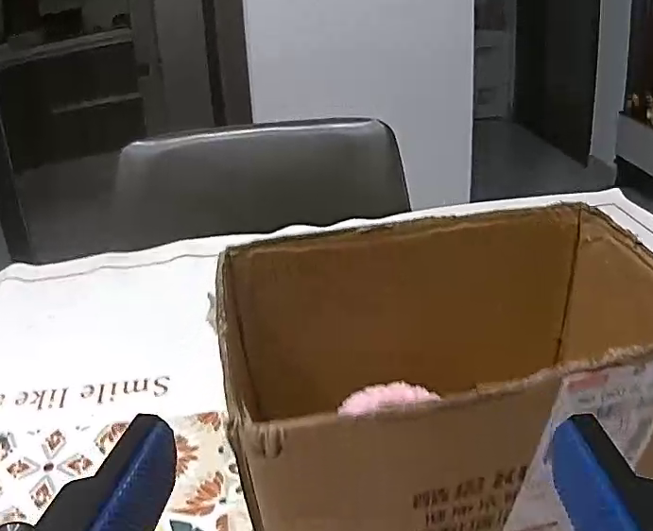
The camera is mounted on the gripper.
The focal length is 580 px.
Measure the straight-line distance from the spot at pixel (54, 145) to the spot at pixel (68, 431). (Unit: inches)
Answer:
About 127.5in
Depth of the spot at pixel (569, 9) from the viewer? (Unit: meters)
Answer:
About 2.738m
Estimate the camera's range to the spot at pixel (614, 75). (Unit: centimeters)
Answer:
About 241.9cm
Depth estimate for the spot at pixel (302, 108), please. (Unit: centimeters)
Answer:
About 145.5cm
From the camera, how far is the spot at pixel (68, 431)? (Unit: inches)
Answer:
About 16.3in
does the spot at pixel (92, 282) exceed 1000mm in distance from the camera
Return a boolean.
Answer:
False
